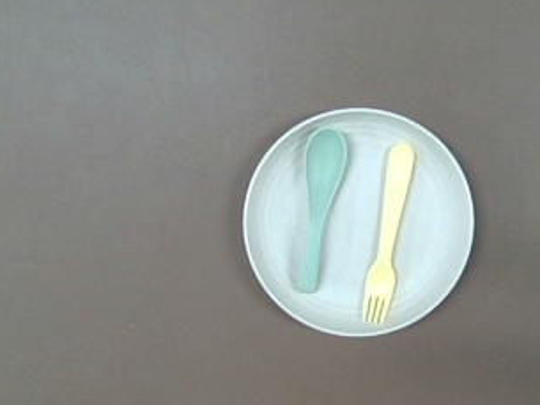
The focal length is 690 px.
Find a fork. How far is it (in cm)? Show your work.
Location: (399, 167)
Edge pixels: (374, 322), (401, 144)
Span in pixels = √((401 − 374)² + (322 − 144)²) = 180 px
Actual span ≈ 16.1 cm
Depth = focal length × actual span ÷ span in pixels = 690 × 16.1 ÷ 180 = 61.7 cm
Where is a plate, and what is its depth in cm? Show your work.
Location: (438, 221)
Edge pixels: (243, 222), (473, 222)
Span in pixels = 473 − 243 = 230 px
Actual span ≈ 20.4 cm
Depth = focal length × actual span ÷ span in pixels = 690 × 20.4 ÷ 230 = 61.2 cm
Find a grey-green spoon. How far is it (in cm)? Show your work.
Location: (328, 142)
Edge pixels: (309, 293), (329, 130)
Span in pixels = √((329 − 309)² + (293 − 130)²) = 164 px
Actual span ≈ 14.6 cm
Depth = focal length × actual span ÷ span in pixels = 690 × 14.6 ÷ 164 = 61.4 cm
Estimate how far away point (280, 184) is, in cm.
61.8
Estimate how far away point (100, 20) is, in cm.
60.2
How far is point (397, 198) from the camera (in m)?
0.606
